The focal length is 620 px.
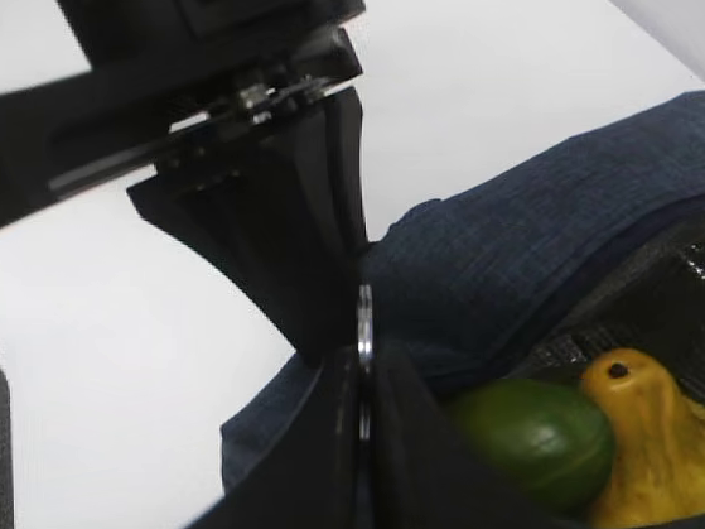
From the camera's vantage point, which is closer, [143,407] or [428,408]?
[428,408]

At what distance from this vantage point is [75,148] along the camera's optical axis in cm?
12.8

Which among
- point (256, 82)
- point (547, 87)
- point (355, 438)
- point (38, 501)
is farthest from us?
point (547, 87)

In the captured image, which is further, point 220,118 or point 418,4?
point 418,4

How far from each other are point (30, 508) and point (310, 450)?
11.37 inches

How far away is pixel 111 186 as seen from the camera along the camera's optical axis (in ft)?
1.487

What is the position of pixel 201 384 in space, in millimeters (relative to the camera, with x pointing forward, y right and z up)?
(355, -85, -68)

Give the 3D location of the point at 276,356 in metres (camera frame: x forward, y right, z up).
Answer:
(0.369, -0.045, -0.054)

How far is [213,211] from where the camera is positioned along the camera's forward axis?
0.524 feet

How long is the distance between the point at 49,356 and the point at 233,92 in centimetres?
27.1

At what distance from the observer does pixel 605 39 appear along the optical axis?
0.626m

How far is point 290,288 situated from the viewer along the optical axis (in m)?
0.164

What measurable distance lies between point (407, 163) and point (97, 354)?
0.860 ft

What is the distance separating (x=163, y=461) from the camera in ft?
1.072

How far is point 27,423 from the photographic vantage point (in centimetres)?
33.6

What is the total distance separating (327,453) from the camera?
0.080 m

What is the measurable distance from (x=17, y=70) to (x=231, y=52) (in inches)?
18.95
